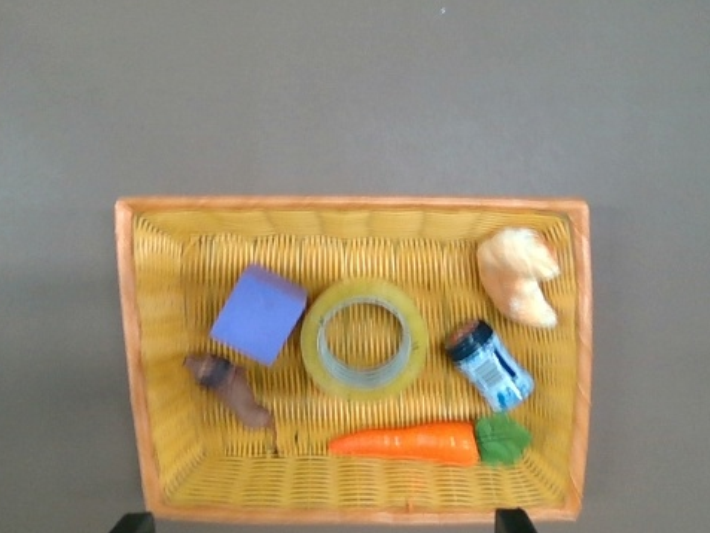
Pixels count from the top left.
(1) Which is smaller in the real world: the tape or the yellow basket near (x=185, y=247)?
Solution: The tape.
(2) The purple block near (x=264, y=307) stays put; if you carried the tape there, would you move it right or left across the image?
Solution: Left.
(3) To head to the carrot, should the yellow basket near (x=185, y=247) move down or up in the image?
Solution: Down.
(4) In image coordinates, is the yellow basket near (x=185, y=247) located right or left of the tape?
Solution: Left.
